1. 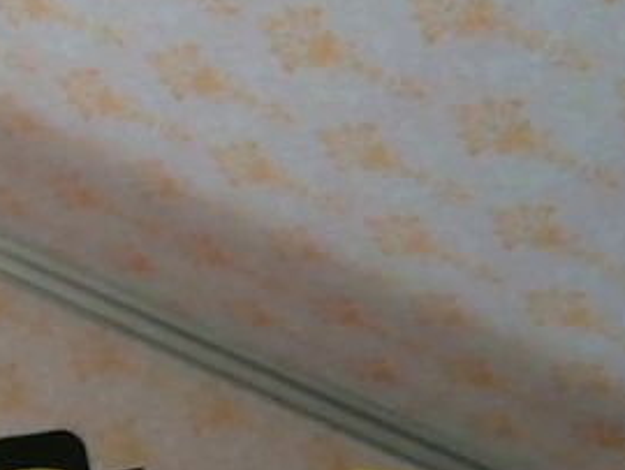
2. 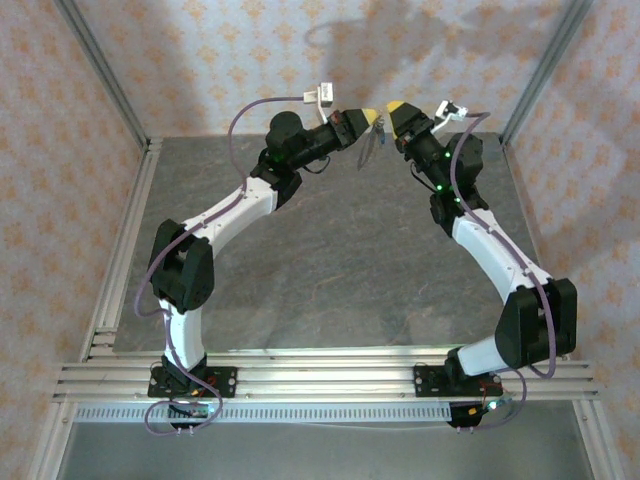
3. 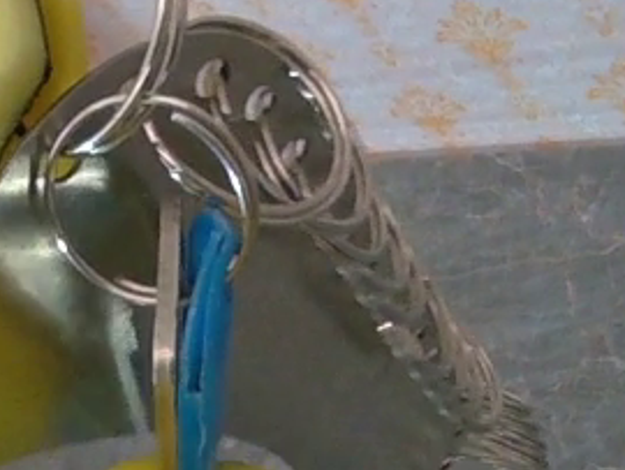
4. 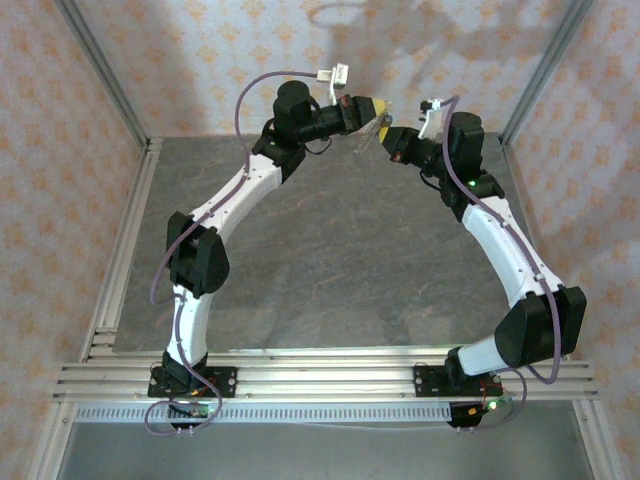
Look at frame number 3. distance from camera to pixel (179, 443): 84 mm.
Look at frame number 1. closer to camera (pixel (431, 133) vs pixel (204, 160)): Pixel (431, 133).
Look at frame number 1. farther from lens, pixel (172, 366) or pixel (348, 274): Pixel (172, 366).
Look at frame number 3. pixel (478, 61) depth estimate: 569 mm.
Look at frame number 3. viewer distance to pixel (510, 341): 528 mm.
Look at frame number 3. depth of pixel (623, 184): 550 mm.
